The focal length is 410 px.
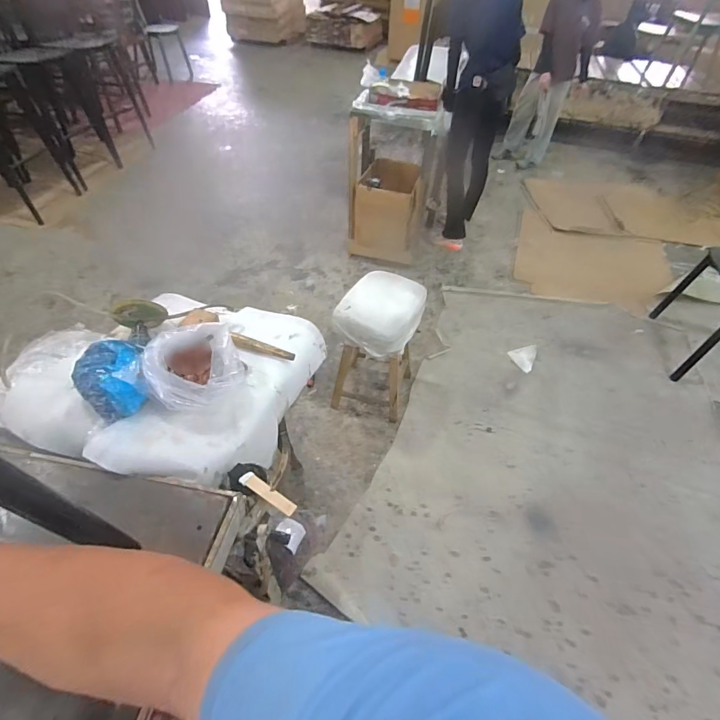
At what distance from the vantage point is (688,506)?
1496 mm

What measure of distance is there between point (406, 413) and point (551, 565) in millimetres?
745

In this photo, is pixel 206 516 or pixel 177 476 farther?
pixel 177 476

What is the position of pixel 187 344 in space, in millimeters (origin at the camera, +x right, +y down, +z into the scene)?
(-370, -36, 896)

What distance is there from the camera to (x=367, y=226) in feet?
7.529

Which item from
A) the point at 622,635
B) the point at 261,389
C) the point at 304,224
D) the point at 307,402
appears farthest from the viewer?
the point at 304,224

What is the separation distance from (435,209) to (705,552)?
7.436 feet

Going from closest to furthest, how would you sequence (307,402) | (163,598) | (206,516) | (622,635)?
(163,598) < (206,516) < (622,635) < (307,402)

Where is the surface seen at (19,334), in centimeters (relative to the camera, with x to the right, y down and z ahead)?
(-153.3, -12.0, 190.6)

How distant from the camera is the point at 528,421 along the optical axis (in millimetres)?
1777

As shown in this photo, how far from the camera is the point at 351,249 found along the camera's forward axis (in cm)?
248.5

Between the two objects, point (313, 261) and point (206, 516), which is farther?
point (313, 261)

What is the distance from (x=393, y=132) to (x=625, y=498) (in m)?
2.189

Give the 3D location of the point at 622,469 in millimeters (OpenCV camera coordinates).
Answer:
(1000, 411, 1519)

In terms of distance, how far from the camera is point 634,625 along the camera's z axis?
4.038ft

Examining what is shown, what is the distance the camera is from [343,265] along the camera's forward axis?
244.4 centimetres

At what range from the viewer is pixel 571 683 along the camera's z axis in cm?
113.5

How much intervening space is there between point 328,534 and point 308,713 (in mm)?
1266

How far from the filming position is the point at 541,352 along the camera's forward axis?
198.1 centimetres

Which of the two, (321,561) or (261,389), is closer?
(261,389)

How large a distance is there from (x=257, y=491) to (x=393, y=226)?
1852mm

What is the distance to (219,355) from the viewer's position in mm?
902

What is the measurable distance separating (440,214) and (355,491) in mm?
2003
